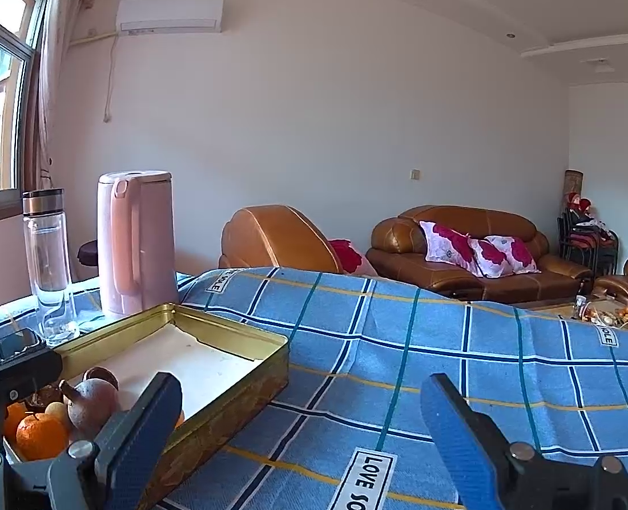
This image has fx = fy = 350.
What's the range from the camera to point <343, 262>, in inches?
80.9 inches.
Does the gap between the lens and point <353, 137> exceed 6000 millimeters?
No.
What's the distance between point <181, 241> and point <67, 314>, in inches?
86.4 inches.
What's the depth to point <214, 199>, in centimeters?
250.5 centimeters.
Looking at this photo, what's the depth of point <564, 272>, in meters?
2.721 meters.
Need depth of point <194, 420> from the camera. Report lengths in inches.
8.8 inches.
